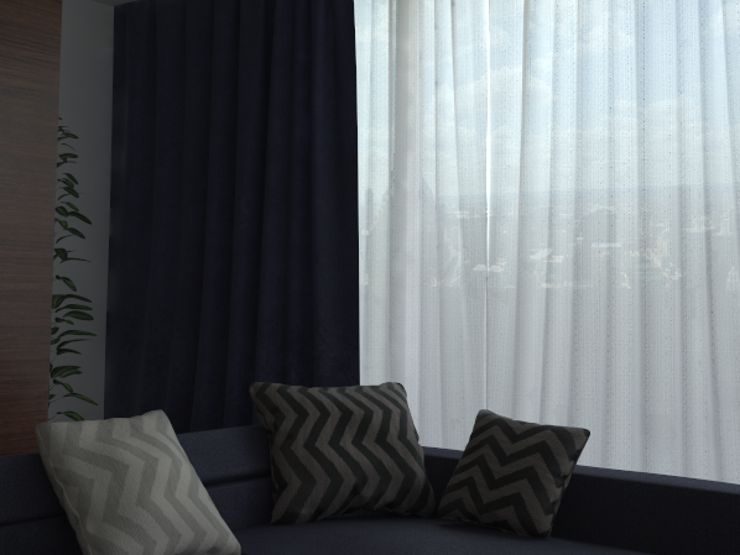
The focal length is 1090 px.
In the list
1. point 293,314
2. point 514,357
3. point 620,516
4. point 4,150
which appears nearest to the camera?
point 620,516

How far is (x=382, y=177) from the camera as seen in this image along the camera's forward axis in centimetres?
478

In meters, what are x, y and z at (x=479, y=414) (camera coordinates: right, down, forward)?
(0.36, 0.46, 3.72)

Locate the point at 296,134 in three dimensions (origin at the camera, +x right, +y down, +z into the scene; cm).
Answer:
(-33, -65, 492)

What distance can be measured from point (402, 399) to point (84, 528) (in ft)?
4.60

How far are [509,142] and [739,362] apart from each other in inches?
47.8

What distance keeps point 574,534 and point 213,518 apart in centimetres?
117

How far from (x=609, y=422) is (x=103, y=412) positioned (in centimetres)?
273

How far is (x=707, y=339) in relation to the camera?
394cm

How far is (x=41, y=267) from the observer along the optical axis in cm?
405

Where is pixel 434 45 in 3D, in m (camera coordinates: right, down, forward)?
(0.27, -0.98, 4.55)

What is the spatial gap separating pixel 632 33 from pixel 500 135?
0.64 metres

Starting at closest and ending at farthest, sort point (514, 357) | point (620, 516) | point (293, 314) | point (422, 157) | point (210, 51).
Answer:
point (620, 516)
point (514, 357)
point (422, 157)
point (293, 314)
point (210, 51)

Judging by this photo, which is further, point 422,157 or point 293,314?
point 293,314

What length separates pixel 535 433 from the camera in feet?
11.6

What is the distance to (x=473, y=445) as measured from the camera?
362 centimetres

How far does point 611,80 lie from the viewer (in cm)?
413

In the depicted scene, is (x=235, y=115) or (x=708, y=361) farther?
(x=235, y=115)

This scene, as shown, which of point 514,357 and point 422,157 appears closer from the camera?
point 514,357

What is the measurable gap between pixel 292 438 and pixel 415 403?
1.15 metres

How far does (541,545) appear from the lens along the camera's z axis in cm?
325

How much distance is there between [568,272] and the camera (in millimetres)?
4276

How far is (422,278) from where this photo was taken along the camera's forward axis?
460cm
